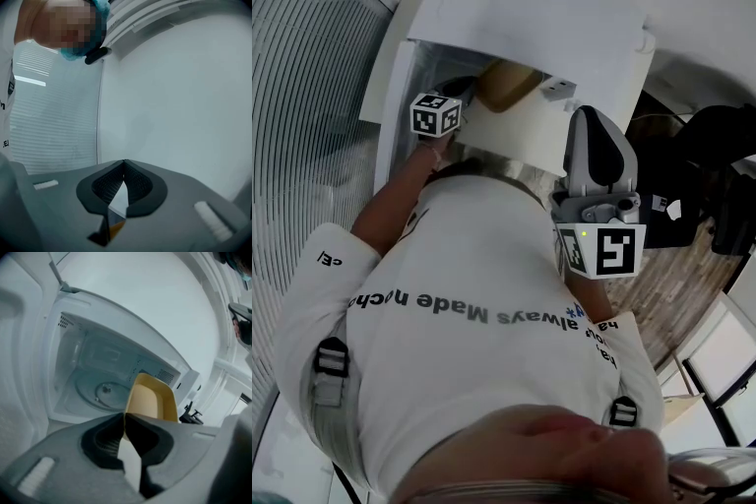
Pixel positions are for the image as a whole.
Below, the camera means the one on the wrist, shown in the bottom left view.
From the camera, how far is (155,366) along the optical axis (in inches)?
12.54

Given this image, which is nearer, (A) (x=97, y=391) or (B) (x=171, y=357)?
(B) (x=171, y=357)

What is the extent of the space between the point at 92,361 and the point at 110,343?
0.481 ft

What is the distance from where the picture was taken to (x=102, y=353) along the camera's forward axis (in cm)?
39.4

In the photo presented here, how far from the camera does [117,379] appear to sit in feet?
1.482

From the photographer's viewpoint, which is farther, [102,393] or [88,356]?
[88,356]

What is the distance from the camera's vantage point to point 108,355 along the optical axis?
409mm

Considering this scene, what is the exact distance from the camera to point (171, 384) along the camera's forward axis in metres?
0.232

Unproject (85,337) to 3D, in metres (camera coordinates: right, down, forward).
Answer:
(-0.205, -0.207, 0.322)

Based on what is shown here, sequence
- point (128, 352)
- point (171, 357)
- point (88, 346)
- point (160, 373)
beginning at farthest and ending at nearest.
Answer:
point (128, 352), point (88, 346), point (160, 373), point (171, 357)

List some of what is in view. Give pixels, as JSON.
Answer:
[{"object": "open white microwave", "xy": [75, 350]}, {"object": "yellow container", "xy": [150, 399]}]

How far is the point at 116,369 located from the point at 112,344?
14.6 cm

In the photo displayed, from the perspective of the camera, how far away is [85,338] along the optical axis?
12.70 inches

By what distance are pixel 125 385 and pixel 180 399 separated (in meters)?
0.282

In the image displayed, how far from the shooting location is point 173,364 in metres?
0.181

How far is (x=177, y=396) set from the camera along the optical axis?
24.3cm

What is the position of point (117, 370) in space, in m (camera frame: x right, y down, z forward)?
(-0.057, -0.045, 0.461)

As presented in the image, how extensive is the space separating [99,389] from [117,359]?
0.217 metres
